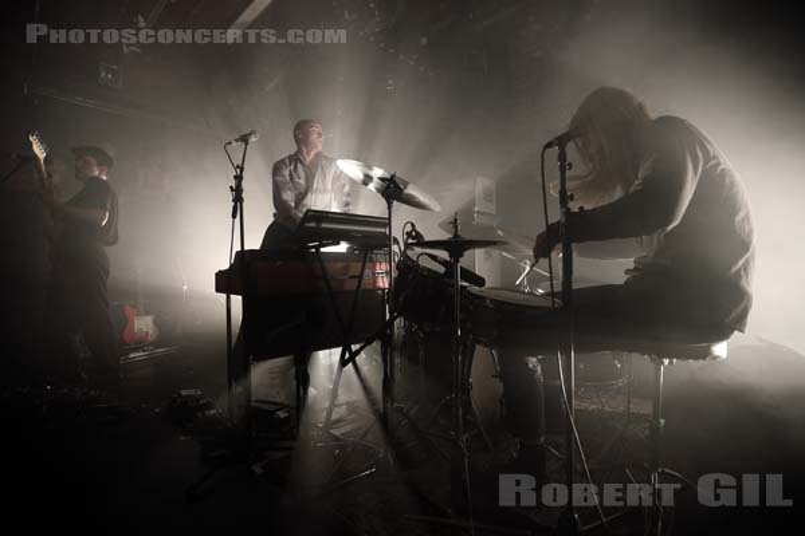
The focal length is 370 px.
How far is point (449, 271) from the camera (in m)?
1.98
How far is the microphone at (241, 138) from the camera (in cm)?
280.3
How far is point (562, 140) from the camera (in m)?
1.45
